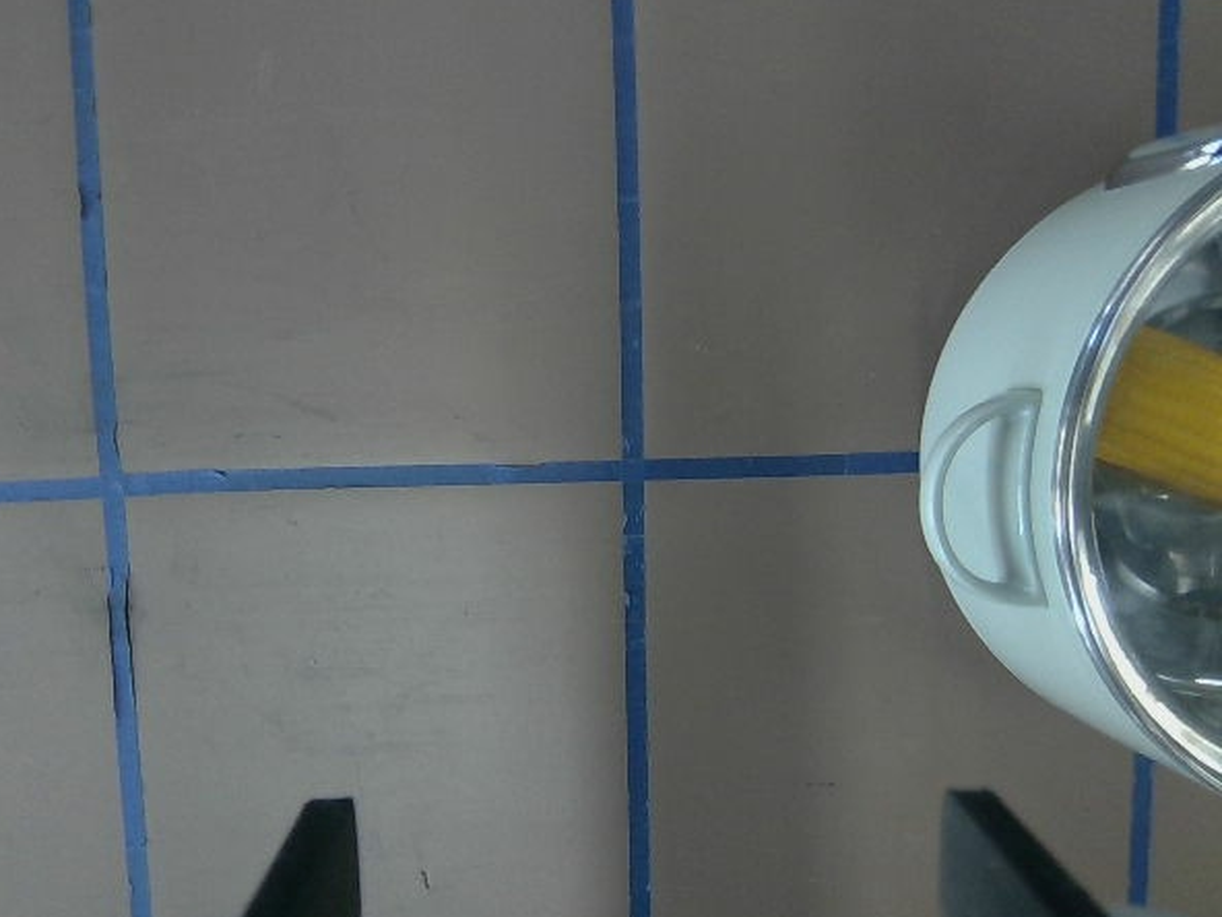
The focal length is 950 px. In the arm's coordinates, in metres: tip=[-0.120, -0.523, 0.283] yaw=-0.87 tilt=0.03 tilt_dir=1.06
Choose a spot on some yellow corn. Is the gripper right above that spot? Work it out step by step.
Yellow corn: pixel (1165, 405)
Spot straight below the gripper: (600, 548)
Gap right in the picture ≈ 0.202 m
Gap up in the picture ≈ 0.064 m
Picture right, in the arm's axes = (cos(yaw), sin(yaw)) = (cos(-0.87), sin(-0.87)) = (0.645, -0.764)
Picture up, in the arm's axes = (-sin(yaw), cos(yaw)) = (0.764, 0.645)
Move = gap right × picture right + gap up × picture up = 0.202 × (0.645, -0.764) + 0.064 × (0.764, 0.645) = (0.179, -0.113) m
Goal = tip + move = (-0.120, -0.523) + (0.179, -0.113) = (0.059, -0.636) m
Distance to move = √(0.179² + (-0.113)²) = 0.212 m
Lined up (within 0.02 m)? 0.212 ≥ 0.02, so no
